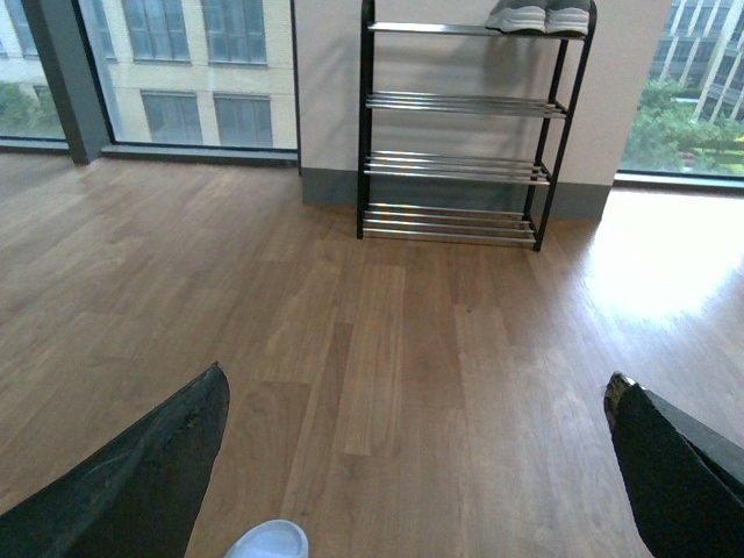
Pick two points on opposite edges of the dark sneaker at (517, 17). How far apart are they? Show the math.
Actual span ≈ 12.3 cm
Edges: (489, 17), (545, 17)
Span in pixels = 545 - 489 = 56 px
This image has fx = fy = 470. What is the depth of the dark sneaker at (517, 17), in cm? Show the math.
Depth = focal length * actual span / span in pixels = 470 * 12.3 / 56 = 103.2 cm
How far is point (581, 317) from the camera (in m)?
0.97
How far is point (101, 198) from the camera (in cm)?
147.3
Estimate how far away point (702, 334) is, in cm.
93.4
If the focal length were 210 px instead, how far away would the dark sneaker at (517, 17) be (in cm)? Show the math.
Depth = focal length * actual span / span in pixels = 210 * 12.3 / 56 = 46.1 cm
